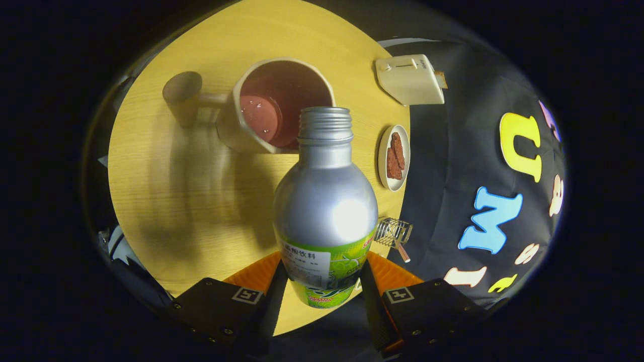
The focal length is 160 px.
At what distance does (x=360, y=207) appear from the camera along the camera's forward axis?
0.082 meters

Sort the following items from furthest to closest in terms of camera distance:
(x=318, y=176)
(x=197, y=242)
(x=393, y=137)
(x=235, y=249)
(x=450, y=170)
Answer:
1. (x=450, y=170)
2. (x=393, y=137)
3. (x=235, y=249)
4. (x=197, y=242)
5. (x=318, y=176)

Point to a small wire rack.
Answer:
(393, 232)

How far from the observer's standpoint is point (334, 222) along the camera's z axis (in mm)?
76

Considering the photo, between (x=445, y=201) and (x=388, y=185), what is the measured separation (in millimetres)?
369

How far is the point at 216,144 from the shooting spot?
6.80 inches

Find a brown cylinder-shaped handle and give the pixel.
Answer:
(182, 95)

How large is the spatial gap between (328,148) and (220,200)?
18.8cm

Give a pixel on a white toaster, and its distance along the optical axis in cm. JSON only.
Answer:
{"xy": [410, 79], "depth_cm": 27.3}

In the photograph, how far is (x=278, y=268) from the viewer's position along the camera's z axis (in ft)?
0.365

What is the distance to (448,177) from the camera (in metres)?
0.540

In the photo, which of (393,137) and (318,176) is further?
(393,137)

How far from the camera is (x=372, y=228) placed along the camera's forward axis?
0.089m

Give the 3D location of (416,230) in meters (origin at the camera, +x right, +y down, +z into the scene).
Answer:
(0.408, 0.221, 0.647)

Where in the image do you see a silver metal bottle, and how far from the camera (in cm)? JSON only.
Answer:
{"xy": [324, 201], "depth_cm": 7.6}

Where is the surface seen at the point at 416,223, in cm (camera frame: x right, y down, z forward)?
(40.7, 18.8, 64.7)

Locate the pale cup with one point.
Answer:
[236,131]

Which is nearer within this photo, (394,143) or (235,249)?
(235,249)

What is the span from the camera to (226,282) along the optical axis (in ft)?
0.233

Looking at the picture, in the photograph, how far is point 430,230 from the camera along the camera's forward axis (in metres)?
0.602

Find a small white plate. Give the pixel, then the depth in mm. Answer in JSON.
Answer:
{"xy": [383, 151], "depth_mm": 382}

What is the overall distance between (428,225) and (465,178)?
0.284 m

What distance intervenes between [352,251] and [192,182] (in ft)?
0.680
